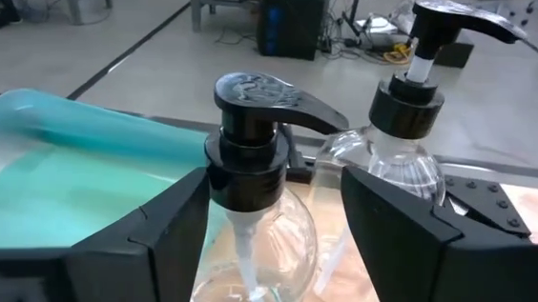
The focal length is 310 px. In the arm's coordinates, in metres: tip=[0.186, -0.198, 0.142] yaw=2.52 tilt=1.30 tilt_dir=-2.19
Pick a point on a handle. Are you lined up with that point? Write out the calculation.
Handle: at (259, 102)
Where the gripper would land if it went straight down: (283, 184)
Gap right in the picture ≈ -0.009 m
Gap up in the picture ≈ 0.001 m
Picture right, in the arm's axes = (cos(yaw), sin(yaw)) = (cos(2.52), sin(2.52)) = (-0.813, 0.582)
Picture up, in the arm's axes = (-sin(yaw), cos(yaw)) = (-0.582, -0.813)
Move = gap right × picture right + gap up × picture up = -0.009 × (-0.813, 0.582) + 0.001 × (-0.582, -0.813) = (0.007, -0.006) m
Target = tip + move = (0.186, -0.198) + (0.007, -0.006) = (0.193, -0.204) m
Length of the move = √(0.007² + (-0.006)²) = 0.009 m
Lined up (within 0.02 m)? 0.009 < 0.02, so yes
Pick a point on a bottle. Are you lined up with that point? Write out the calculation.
Bottle: at (258, 261)
Where the gripper would land if it went straight down: (283, 184)
Gap right in the picture ≈ -0.009 m
Gap up in the picture ≈ -0.010 m
Picture right, in the arm's axes = (cos(yaw), sin(yaw)) = (cos(2.52), sin(2.52)) = (-0.813, 0.582)
Picture up, in the arm's axes = (-sin(yaw), cos(yaw)) = (-0.582, -0.813)
Move = gap right × picture right + gap up × picture up = -0.009 × (-0.813, 0.582) + (-0.010) × (-0.582, -0.813) = (0.013, 0.003) m
Target = tip + move = (0.186, -0.198) + (0.013, 0.003) = (0.199, -0.195) m
Length of the move = √(0.013² + 0.003²) = 0.013 m
Lined up (within 0.02 m)? 0.013 < 0.02, so yes
